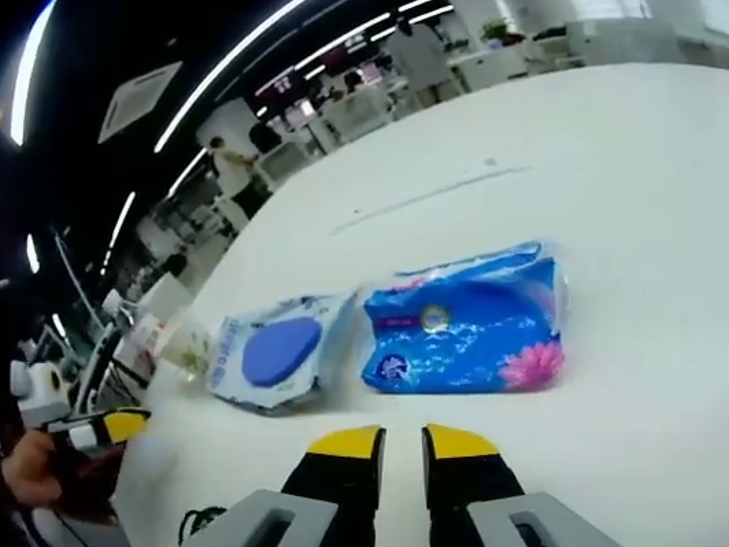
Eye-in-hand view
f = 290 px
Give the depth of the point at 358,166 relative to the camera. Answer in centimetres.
63.5 cm

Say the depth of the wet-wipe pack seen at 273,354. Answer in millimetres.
265 mm

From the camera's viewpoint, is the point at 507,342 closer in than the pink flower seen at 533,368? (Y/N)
N

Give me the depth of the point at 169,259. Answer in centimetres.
448.3 cm

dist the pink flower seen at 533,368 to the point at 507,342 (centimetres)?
2.5 cm

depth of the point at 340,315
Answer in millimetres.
230 mm

